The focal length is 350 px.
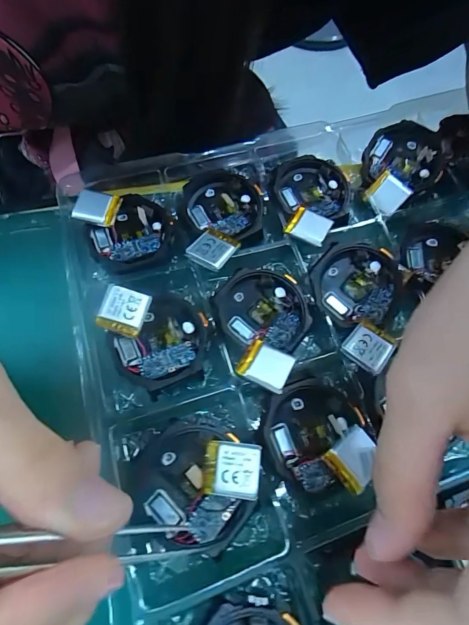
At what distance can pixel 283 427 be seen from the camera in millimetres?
167

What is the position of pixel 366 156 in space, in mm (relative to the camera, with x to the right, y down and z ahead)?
(87, -103, 230)

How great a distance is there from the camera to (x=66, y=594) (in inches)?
2.98

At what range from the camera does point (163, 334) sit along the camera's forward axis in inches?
7.29

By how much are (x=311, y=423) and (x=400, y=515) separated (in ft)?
0.237

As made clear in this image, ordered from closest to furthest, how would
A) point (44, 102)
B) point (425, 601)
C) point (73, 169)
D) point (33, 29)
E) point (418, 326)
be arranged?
point (425, 601)
point (418, 326)
point (33, 29)
point (44, 102)
point (73, 169)

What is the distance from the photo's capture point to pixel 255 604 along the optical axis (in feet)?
0.436

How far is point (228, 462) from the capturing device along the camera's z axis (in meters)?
0.148

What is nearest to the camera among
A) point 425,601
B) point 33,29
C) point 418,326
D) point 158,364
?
point 425,601

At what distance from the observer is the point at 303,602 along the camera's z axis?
0.457 ft

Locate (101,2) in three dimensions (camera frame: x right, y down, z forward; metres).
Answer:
(-0.072, -0.167, 0.189)

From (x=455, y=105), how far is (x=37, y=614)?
13.25 inches

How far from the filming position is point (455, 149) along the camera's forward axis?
237 mm

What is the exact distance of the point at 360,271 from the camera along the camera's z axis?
8.05 inches

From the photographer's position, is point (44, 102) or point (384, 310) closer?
point (384, 310)

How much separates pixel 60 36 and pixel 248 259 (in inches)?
6.67

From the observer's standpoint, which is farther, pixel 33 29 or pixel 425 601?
pixel 33 29

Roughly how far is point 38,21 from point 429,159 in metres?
0.243

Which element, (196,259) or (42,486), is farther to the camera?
(196,259)

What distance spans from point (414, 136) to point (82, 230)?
224 millimetres

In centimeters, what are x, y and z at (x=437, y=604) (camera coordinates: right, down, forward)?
(4.7, 6.7, 8.1)

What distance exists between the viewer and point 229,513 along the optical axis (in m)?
0.147

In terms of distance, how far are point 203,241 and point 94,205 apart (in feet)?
0.221
